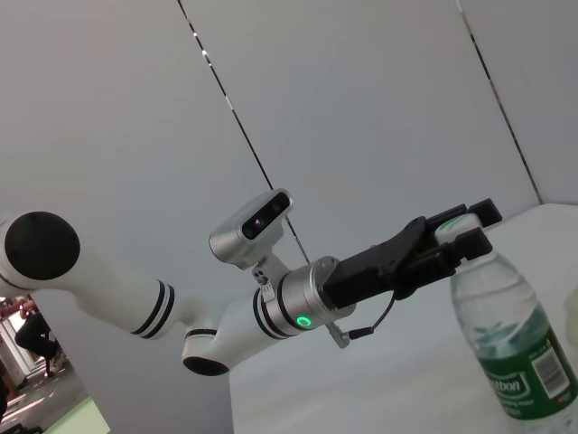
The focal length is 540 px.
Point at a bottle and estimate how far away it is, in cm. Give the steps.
Location: (502, 320)
Endpoints: (481, 365), (552, 330)
Span in the image = sqrt((552 - 481)**2 + (365 - 330)**2) = 79 px
Real span ~ 5.7 cm
Distance = focal length * real span / span in the image = 540 * 5.7 / 79 = 39.0 cm
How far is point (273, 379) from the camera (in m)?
0.758
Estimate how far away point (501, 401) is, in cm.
41.8
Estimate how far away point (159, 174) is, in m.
0.843
